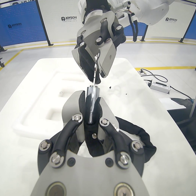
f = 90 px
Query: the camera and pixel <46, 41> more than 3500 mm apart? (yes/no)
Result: No.
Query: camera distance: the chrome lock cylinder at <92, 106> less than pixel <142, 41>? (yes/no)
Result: Yes.
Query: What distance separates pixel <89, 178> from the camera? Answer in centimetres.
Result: 5.0 cm or so.
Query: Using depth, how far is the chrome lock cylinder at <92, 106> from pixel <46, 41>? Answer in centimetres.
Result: About 326.1 cm.
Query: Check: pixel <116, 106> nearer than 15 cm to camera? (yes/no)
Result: No.
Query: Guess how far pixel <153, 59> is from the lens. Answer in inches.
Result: The depth is 80.0 in.
